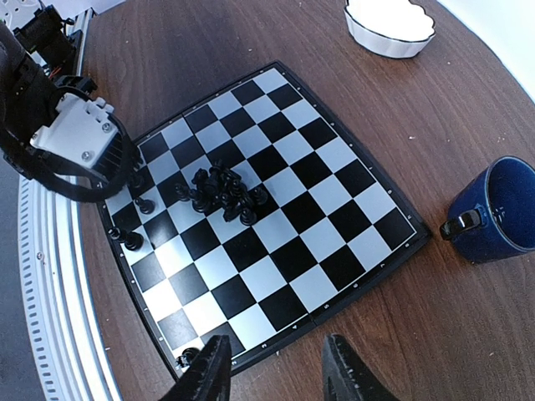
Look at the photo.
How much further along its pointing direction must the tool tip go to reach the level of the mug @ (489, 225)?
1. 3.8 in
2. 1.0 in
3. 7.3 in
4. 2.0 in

1

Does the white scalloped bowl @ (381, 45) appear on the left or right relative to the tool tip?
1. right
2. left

1

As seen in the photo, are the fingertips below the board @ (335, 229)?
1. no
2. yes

2

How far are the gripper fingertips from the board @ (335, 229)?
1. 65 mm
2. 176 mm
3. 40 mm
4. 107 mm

2

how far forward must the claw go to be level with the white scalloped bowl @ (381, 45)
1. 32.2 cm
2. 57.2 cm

1

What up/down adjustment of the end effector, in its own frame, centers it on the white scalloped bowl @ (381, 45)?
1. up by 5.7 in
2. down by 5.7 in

1

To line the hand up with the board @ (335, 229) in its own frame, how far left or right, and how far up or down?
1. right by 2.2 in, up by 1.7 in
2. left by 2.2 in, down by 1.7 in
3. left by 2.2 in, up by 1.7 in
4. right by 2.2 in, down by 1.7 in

4

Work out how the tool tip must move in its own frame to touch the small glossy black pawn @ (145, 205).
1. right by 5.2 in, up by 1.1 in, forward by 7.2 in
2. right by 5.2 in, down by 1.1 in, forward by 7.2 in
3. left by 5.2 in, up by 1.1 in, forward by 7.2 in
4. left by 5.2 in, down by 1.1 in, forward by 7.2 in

4

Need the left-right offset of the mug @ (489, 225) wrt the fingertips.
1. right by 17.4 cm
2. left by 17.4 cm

1

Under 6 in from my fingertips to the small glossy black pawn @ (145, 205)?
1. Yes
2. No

2

